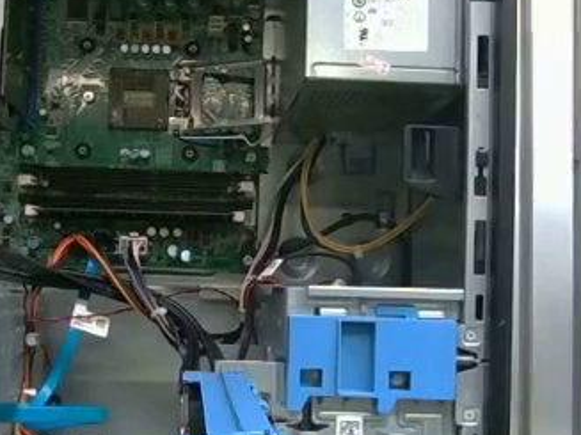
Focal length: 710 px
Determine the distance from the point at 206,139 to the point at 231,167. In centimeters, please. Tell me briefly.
The 3D distance between the point at 206,139 and the point at 231,167 comes to 2.6cm.

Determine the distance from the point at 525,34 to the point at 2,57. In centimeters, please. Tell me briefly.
The 3D distance between the point at 525,34 and the point at 2,57 comes to 37.7cm.

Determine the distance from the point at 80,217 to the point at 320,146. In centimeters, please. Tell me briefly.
The 3D distance between the point at 80,217 and the point at 320,146 comes to 17.0cm.

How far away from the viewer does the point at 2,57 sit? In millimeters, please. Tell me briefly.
The camera is separated from the point at 2,57 by 412mm.

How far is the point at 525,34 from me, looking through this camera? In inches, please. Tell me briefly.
From the viewpoint of this photo, the point at 525,34 is 22.0in away.

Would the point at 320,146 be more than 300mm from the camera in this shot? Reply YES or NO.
YES

